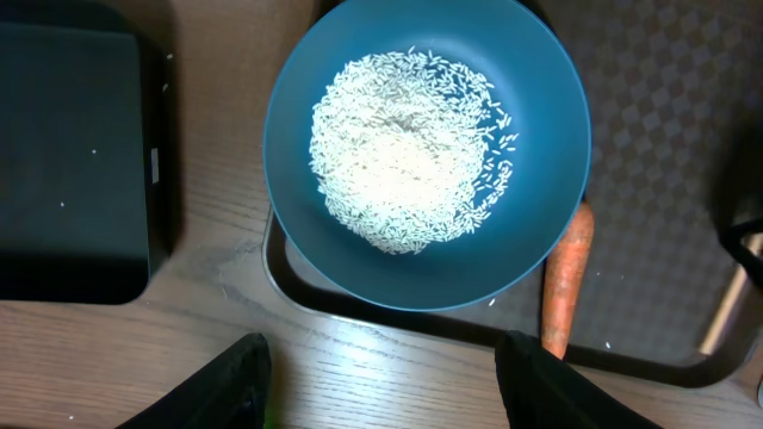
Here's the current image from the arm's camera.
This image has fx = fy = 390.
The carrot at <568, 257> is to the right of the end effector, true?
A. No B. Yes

B. Yes

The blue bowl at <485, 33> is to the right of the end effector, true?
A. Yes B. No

A. Yes

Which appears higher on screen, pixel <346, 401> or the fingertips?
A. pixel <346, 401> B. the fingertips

B. the fingertips

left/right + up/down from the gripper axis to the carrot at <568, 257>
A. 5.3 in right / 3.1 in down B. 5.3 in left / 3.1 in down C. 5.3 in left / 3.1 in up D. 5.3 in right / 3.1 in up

A. 5.3 in right / 3.1 in down

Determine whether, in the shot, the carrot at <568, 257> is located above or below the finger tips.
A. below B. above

B. above

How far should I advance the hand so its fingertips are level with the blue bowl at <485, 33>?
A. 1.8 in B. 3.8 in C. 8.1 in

C. 8.1 in

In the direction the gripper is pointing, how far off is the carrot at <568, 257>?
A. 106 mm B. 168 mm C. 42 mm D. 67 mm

B. 168 mm

